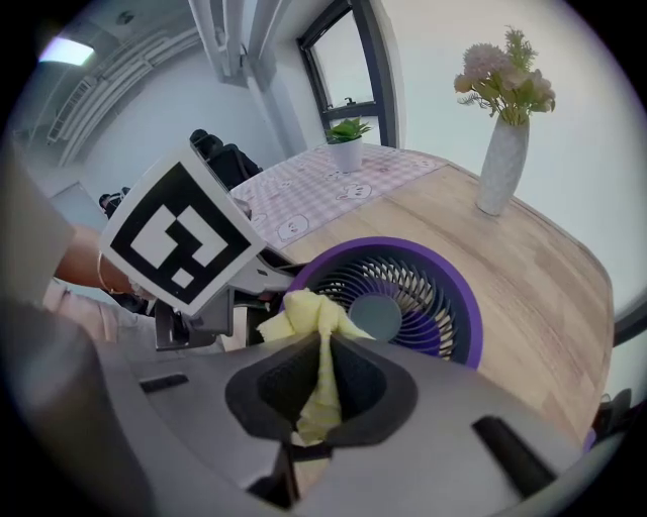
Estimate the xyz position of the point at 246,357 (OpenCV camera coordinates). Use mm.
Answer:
(-40, 49, 62)

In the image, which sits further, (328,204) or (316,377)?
(328,204)

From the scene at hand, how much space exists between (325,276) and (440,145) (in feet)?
3.500

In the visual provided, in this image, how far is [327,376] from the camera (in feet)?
0.312

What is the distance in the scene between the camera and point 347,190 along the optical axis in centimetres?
37.9

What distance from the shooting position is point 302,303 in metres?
0.119

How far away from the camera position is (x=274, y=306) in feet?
0.454

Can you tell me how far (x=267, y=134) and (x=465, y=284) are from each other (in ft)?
8.470

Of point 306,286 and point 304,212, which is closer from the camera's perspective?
point 306,286

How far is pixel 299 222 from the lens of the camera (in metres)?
0.346

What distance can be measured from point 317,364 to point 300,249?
0.216 m

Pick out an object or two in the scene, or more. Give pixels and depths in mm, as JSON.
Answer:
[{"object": "bunched yellow cloth", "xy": [313, 315], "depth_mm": 117}]

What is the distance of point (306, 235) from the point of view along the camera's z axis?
309mm

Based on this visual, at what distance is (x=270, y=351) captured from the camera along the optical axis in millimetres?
72

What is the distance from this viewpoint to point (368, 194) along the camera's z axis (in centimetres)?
34.3

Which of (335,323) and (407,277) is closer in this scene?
(335,323)

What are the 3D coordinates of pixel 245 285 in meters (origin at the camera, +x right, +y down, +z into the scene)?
(-0.051, 0.017, 0.089)

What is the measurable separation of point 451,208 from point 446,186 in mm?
97
